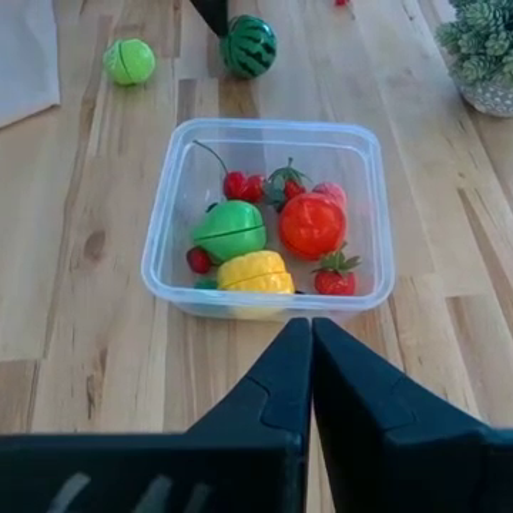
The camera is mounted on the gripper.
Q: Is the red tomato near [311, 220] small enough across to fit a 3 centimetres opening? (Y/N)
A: N.
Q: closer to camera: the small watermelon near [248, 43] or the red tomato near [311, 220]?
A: The red tomato.
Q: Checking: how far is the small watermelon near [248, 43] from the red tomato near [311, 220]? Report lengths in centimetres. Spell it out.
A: Twenty-three centimetres.
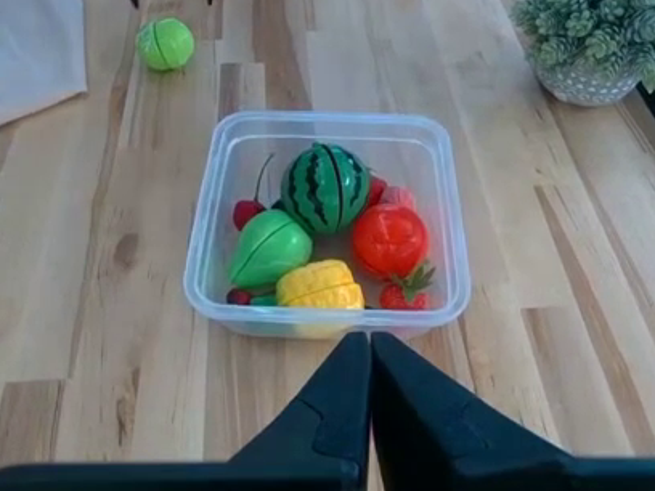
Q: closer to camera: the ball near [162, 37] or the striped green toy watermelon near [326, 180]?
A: The striped green toy watermelon.
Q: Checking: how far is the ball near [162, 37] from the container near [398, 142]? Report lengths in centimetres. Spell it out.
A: Twenty-six centimetres.
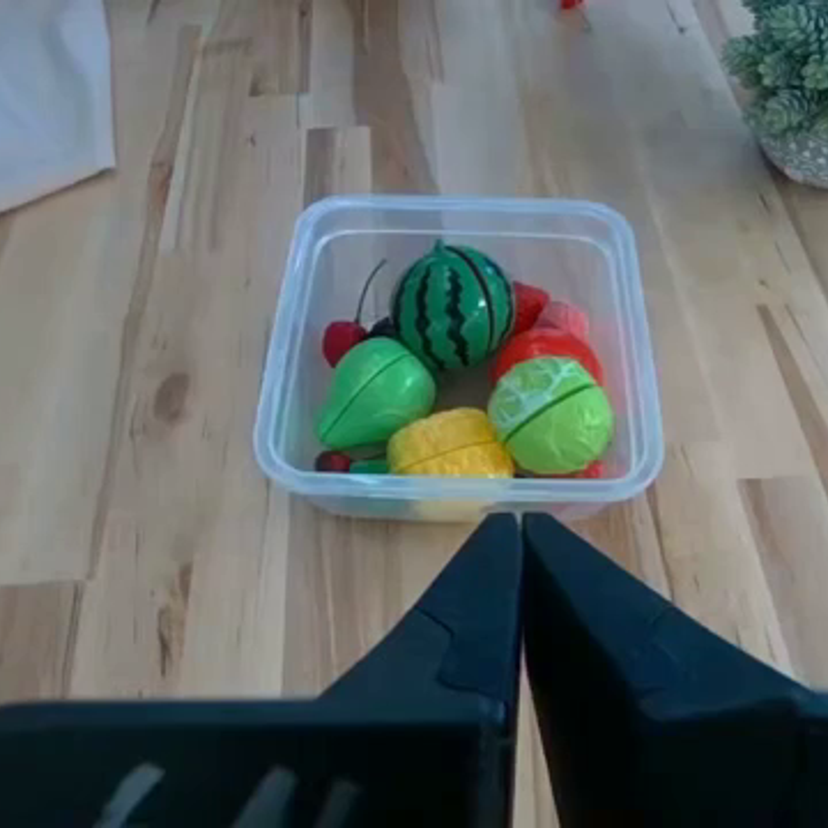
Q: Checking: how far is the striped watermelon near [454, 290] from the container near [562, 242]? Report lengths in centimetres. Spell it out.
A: Seven centimetres.
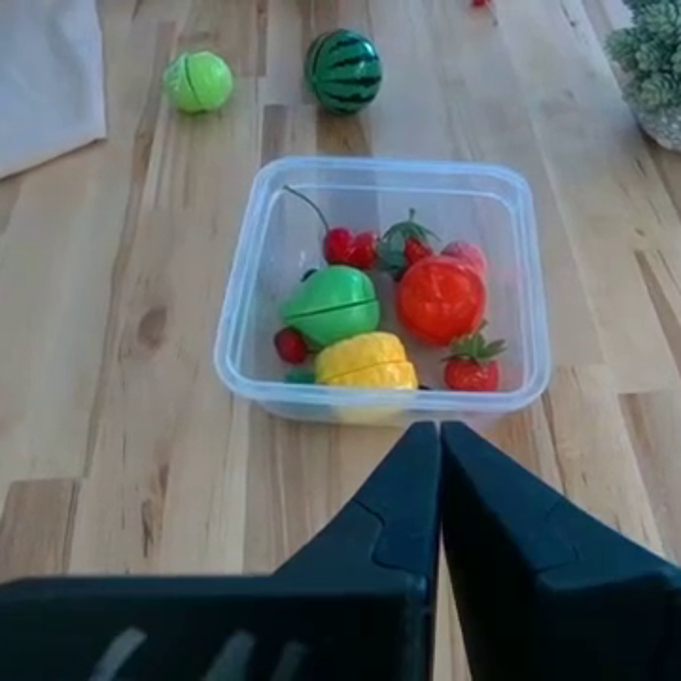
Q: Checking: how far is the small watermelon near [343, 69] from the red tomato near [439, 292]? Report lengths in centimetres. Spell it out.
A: Twenty-three centimetres.
